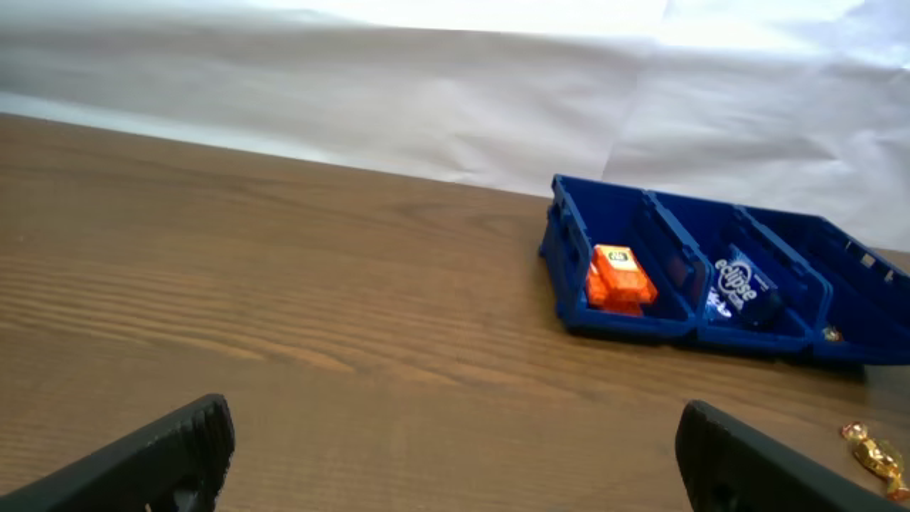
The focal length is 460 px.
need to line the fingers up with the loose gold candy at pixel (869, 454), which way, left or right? right
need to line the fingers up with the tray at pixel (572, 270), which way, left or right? right
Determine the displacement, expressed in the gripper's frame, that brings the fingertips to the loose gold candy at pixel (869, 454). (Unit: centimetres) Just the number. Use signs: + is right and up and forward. 28.3, -18.9, 17.0
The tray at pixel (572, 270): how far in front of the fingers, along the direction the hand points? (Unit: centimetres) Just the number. 28.2
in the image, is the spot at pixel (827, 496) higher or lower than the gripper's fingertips Lower
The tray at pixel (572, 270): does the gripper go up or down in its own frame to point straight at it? down
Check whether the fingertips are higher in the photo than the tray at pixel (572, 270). No
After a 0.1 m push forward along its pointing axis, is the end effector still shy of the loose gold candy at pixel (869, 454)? Yes
